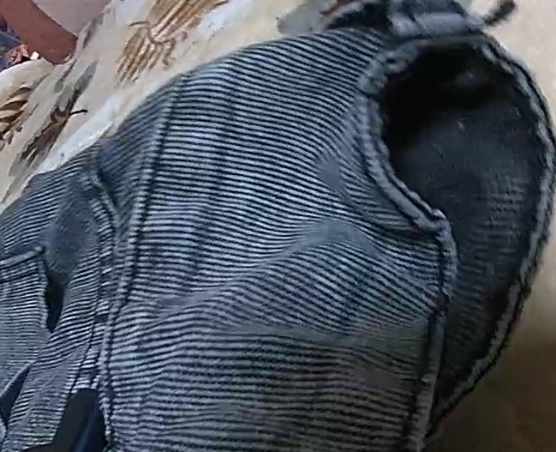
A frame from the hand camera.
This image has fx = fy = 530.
Can you measure the spot at pixel (199, 170) to the spot at pixel (342, 219) in cm? Reply in plain English.
Answer:
Approximately 3.7 cm.
Next, the distance between the spot at pixel (266, 193) and the spot at pixel (195, 192). Use cm. Reply in plain English.
Answer:
Estimated: 1.8 cm.
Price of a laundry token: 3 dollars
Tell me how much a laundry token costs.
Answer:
A laundry token costs 3 dollars.
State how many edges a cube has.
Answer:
A cube has 12 edges.
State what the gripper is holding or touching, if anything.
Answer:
The gripper doesn't appear to be holding anything, though a dark tip at the bottom left is up against or just over the striped garment.
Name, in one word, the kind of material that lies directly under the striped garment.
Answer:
Fabric
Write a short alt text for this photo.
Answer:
A dark grey striped garment with thick seams lies on a cream fabric with a brown pattern.
